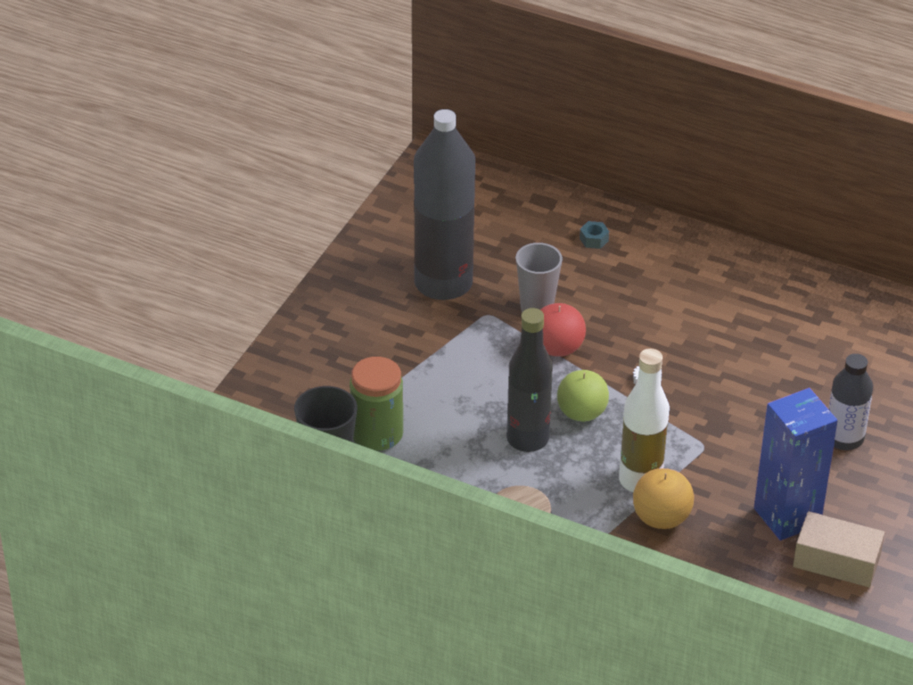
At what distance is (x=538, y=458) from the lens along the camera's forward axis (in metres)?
3.55

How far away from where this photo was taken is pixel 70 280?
5.21 meters

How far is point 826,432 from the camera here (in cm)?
333.0

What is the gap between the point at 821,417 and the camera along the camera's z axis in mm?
3327

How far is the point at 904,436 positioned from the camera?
141.24 inches

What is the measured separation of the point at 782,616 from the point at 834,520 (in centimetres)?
79.0

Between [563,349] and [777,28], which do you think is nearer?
[563,349]

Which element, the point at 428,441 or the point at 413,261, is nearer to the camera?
the point at 428,441

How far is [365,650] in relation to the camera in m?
3.00

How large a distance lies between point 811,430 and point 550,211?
76.5 cm

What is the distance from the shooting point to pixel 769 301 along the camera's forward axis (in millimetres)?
3788

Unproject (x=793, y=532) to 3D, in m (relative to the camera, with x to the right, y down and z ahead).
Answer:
(0.454, 0.257, 3.443)

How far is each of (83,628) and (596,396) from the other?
2.606ft

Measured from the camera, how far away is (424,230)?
3704 mm

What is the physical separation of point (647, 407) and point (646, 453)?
8.1 centimetres

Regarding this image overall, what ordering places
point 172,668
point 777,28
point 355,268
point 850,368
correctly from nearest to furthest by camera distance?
point 172,668 < point 850,368 < point 355,268 < point 777,28

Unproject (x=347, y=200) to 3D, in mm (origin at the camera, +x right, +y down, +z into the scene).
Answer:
(-231, -301, 5407)
